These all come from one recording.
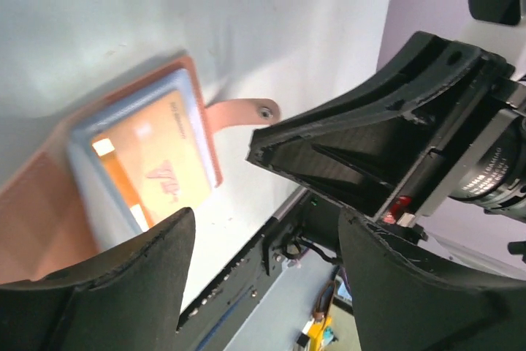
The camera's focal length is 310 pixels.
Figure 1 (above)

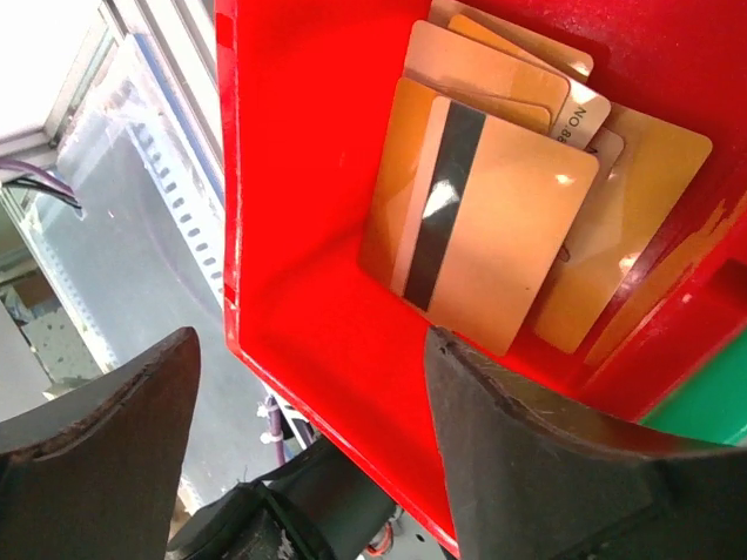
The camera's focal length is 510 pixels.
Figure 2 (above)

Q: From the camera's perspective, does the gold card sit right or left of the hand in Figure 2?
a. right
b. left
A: a
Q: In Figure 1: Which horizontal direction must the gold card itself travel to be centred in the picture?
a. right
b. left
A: a
